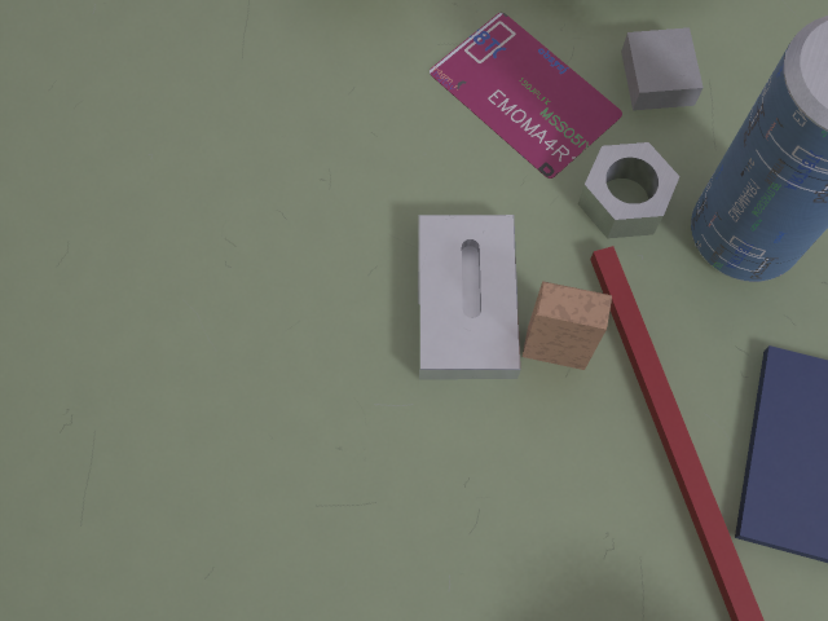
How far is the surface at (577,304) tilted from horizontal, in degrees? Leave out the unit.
0
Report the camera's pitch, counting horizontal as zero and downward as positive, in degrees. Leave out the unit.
69
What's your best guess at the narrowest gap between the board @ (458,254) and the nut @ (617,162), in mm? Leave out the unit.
35
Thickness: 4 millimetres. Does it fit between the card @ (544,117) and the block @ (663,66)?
Yes
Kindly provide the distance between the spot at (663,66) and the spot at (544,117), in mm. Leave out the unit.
62
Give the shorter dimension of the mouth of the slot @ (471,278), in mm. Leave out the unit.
8
